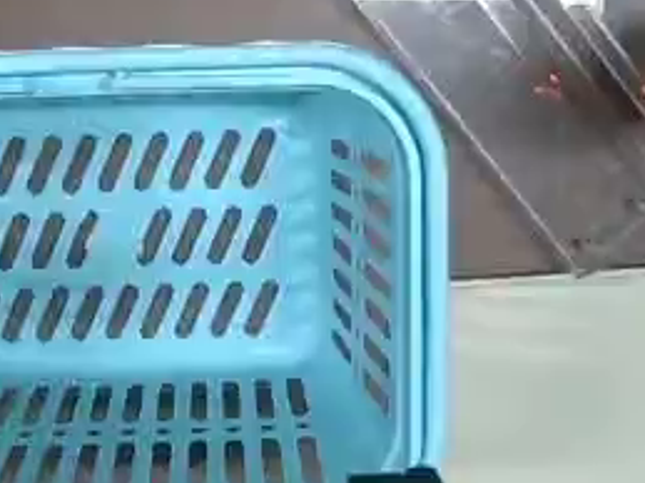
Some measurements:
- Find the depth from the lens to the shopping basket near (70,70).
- Estimated at 39.7 centimetres.
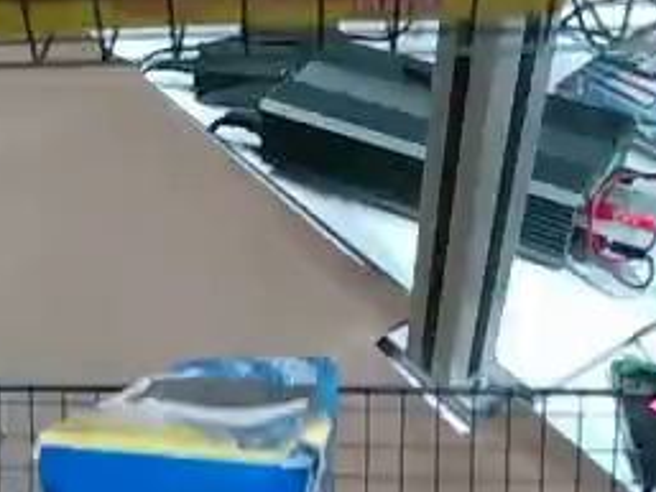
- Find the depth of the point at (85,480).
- Estimated at 18.9 centimetres.
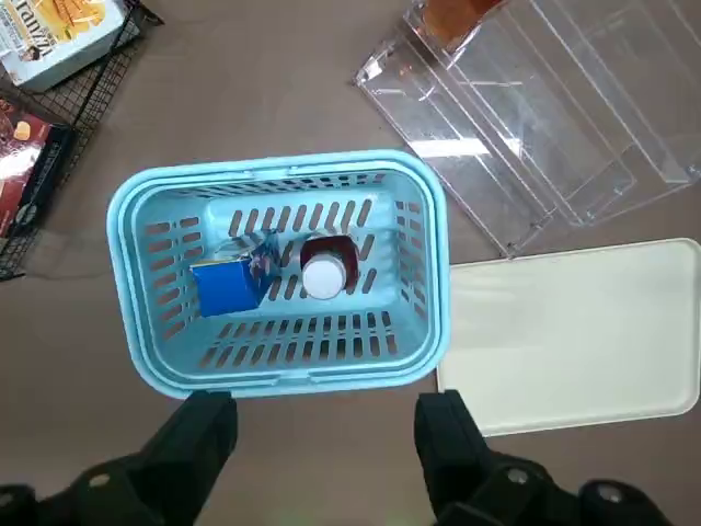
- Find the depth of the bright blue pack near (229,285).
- Estimated at 39.7 centimetres.
